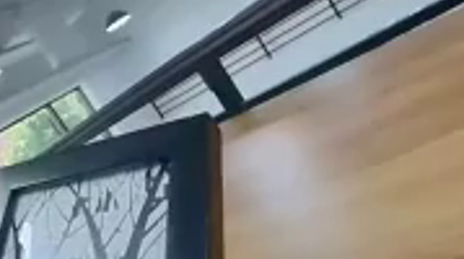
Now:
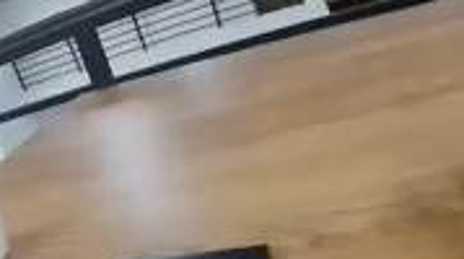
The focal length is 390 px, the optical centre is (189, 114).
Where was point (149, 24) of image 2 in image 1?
[272, 39]
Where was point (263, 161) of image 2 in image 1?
[401, 181]
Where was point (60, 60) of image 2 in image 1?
[194, 92]
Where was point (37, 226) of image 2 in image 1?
out of view
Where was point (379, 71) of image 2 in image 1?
out of view
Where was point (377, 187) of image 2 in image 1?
out of view
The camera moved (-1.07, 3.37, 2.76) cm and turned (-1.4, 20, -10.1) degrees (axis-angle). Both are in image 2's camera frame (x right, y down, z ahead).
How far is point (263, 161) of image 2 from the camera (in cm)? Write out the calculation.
Match in image 1: (401, 181)
Lens distortion: too large to triangulate
Estimated depth ≈ 37.0 cm
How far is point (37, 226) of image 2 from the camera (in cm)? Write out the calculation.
Match in image 1: out of view, so can't triangulate
Estimated depth ≈ 38.8 cm
